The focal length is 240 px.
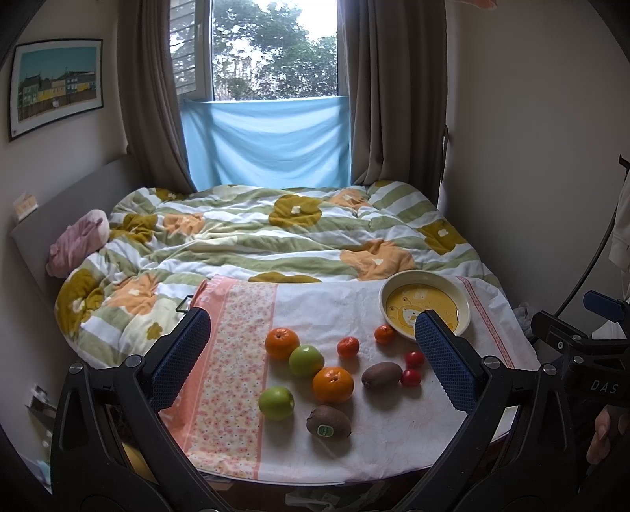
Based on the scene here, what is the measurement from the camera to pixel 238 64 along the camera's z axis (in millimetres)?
1239

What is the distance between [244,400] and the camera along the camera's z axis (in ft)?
1.008

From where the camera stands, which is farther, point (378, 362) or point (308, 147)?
point (308, 147)

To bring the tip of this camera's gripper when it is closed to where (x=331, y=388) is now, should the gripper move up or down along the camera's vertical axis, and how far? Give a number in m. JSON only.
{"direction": "down", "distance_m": 0.171}

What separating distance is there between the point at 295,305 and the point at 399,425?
1.015 feet

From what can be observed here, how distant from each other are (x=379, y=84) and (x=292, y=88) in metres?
0.592

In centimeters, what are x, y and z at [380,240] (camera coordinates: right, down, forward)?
(27.3, -0.1, 97.5)

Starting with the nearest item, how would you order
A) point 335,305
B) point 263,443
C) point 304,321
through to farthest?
point 263,443 → point 304,321 → point 335,305

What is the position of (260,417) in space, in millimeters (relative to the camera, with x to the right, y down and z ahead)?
(-80, 265, 285)

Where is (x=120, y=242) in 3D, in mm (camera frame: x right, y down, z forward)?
(-880, 9, 843)

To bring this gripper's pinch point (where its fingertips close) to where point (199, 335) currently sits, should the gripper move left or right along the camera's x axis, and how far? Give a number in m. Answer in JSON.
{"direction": "left", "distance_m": 0.053}

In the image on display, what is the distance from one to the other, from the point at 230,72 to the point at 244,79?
0.115 metres

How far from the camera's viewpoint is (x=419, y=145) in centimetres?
133.6

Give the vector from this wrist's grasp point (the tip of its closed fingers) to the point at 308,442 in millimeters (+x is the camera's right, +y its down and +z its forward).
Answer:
(-7, 249, 122)

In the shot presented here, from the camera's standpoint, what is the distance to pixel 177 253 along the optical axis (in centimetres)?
93.8

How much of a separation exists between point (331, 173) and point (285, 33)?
1.055 meters

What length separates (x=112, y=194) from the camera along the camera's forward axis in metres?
1.038

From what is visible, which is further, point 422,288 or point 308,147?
point 308,147

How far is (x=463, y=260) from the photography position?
79.4cm

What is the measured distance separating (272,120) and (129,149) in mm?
1048

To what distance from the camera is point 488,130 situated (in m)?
0.889

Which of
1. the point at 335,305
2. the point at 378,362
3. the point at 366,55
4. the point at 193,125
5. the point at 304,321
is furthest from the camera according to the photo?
the point at 193,125

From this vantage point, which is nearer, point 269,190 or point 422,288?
point 422,288

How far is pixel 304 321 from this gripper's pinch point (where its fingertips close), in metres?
0.343

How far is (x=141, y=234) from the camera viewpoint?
37.18 inches

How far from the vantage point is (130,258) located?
2.731ft

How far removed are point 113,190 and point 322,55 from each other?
155.1cm
